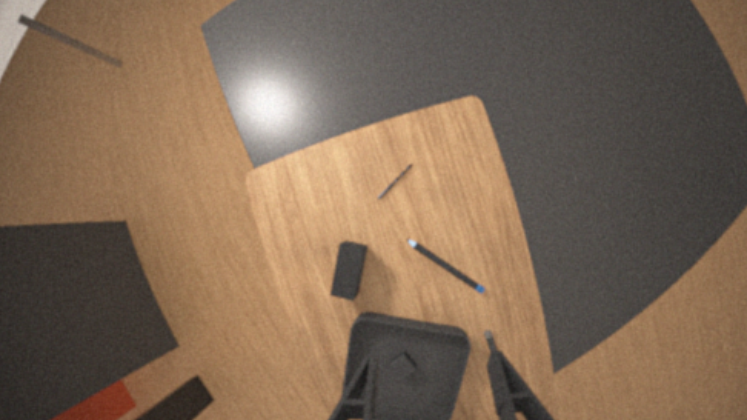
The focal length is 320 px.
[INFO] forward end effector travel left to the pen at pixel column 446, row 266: 24.8 cm
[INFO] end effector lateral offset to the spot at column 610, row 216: 28.7 cm to the right
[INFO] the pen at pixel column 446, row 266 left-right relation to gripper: right
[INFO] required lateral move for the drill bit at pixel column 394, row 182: left
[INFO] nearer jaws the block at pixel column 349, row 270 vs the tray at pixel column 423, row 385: the block
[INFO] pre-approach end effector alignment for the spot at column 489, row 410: 11.7 cm to the right / 33.9 cm down
